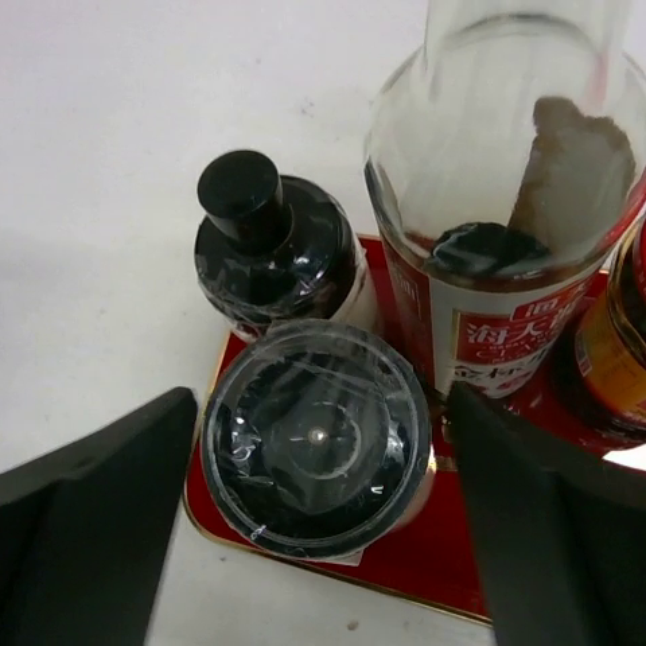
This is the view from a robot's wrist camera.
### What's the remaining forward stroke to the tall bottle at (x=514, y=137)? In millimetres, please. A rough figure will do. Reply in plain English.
The tall bottle at (x=514, y=137): 18 mm.

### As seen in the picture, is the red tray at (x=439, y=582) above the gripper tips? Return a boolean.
False.

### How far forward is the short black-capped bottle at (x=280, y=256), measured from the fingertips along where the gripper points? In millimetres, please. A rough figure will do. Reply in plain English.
Approximately 49 mm.

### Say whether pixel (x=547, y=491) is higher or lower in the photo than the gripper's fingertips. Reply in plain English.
In the photo, pixel (x=547, y=491) appears lower than the gripper's fingertips.

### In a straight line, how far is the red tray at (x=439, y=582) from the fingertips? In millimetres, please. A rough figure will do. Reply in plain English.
It measures 139 mm.

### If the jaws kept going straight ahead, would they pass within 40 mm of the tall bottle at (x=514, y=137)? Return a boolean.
false

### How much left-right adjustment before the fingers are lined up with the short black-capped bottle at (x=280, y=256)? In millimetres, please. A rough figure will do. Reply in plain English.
14 mm left or so.

